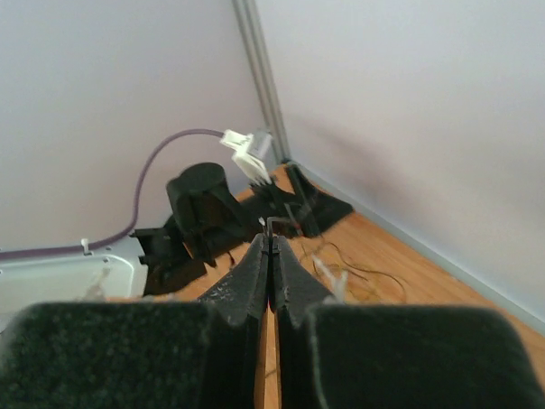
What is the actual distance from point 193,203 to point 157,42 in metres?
0.394

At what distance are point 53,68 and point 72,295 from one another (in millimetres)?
399

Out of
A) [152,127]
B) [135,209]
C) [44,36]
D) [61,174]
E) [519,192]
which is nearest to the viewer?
[519,192]

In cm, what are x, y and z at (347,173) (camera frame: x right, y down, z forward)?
(16.0, -6.5, 74.4)

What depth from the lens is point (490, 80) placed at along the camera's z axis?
0.383 metres

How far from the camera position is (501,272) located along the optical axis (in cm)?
53.7

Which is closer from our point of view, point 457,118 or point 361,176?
point 457,118

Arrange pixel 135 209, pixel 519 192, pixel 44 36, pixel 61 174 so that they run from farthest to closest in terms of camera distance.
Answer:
pixel 135 209 → pixel 61 174 → pixel 44 36 → pixel 519 192

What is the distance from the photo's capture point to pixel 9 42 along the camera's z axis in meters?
0.515

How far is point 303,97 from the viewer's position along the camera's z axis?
71.7 cm

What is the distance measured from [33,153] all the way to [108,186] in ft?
0.474

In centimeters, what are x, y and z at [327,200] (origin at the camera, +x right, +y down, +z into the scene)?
(7.6, -0.5, 47.8)

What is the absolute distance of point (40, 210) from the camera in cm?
65.6

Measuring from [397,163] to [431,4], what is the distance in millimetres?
261

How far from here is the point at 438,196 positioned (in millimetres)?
556

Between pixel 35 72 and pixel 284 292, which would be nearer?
pixel 284 292

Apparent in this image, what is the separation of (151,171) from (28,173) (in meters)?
0.218

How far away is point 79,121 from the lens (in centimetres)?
62.2

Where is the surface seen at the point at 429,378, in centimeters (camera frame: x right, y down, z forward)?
(1.3, 1.5, 3.0)

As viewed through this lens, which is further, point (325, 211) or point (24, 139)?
point (24, 139)

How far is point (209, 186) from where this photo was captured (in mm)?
394

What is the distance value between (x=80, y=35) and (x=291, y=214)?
0.453 m

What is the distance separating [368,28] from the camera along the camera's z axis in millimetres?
479
